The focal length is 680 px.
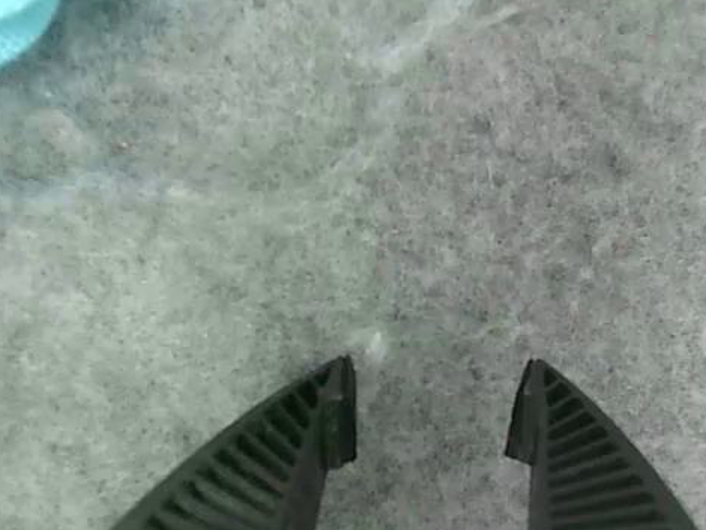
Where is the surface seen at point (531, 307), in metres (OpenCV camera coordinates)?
(0.036, 0.009, 0.136)

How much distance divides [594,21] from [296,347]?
9.3 centimetres

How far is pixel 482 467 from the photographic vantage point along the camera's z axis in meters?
0.133

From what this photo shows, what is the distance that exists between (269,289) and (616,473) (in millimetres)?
71

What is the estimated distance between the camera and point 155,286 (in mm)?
132

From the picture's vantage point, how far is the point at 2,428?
12.8cm

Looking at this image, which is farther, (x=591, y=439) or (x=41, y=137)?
(x=41, y=137)

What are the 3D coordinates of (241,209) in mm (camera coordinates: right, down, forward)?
(-22, -11, 135)

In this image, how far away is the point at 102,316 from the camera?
13.1 cm

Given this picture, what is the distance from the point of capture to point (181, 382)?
13.1 centimetres

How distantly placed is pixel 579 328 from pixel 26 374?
106 millimetres

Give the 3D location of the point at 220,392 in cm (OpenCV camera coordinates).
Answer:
(-2.5, 2.4, 13.1)

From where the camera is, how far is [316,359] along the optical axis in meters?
0.132

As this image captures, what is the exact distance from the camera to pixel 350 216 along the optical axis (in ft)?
0.445

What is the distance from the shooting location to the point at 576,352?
0.136 m

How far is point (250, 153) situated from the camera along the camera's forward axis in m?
0.136

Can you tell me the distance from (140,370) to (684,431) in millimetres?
110

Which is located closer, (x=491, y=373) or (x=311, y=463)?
(x=311, y=463)

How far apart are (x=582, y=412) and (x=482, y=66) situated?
7.4 centimetres

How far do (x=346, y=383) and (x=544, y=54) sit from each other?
0.081 meters

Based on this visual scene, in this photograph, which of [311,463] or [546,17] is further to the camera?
[546,17]
